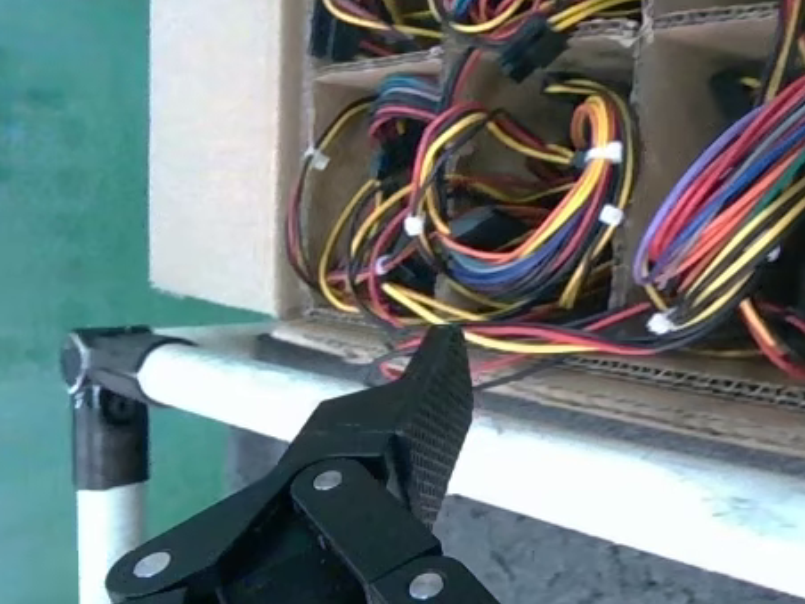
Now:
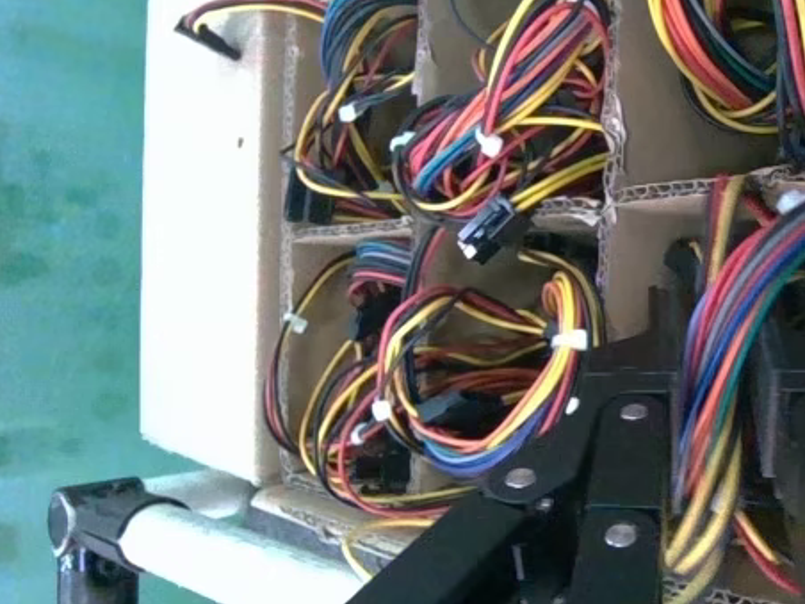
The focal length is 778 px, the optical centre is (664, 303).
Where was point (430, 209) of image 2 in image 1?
[465, 31]
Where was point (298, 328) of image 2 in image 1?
[320, 165]
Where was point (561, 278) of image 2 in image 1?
[595, 100]
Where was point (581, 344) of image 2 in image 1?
[615, 156]
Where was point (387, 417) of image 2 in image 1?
[418, 234]
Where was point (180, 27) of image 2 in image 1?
out of view
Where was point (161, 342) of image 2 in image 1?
[172, 189]
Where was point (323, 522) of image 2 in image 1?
[347, 346]
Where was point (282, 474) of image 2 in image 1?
[301, 309]
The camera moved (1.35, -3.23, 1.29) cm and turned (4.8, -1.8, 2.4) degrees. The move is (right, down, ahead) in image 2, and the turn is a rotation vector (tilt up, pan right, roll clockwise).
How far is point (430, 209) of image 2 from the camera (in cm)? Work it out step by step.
Match in image 1: (465, 31)
Lens distortion: small
Corrected for the turn = (465, 31) rotated by (-4.8, 1.8, -2.4) degrees = (486, 112)
Shift in y = 112 - 209 = -97 px
Pixels from centre = 112 - 303 = -191 px
Depth = (focal length * move down - pixels from centre * move ahead) / shift = (778 * (-3.23) - (-191) * 1.29) / (-97) = (-2512.94 - (-246.39)) / (-97) = -2266.55 / (-97) = 23.4 cm
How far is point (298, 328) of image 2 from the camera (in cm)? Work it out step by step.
Match in image 1: (320, 165)
Lens distortion: small
Corrected for the turn = (320, 165) rotated by (-4.8, 1.8, -2.4) degrees = (348, 246)
Shift in y = 246 - 328 = -82 px
Pixels from centre = 246 - 303 = -57 px
Depth = (focal length * move down - pixels from centre * move ahead) / shift = (778 * (-3.23) - (-57) * 1.29) / (-82) = (-2512.94 - (-73.53)) / (-82) = -2439.41 / (-82) = 29.7 cm
